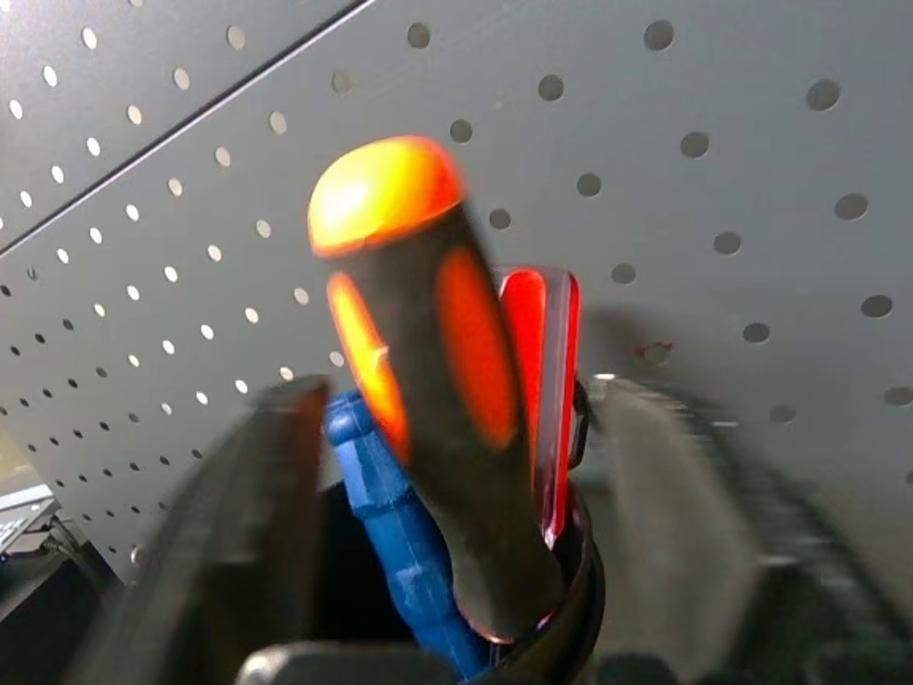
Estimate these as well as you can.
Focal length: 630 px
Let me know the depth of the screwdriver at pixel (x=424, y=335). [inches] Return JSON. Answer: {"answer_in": 4}
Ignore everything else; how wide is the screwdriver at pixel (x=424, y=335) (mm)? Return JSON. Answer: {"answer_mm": 23}
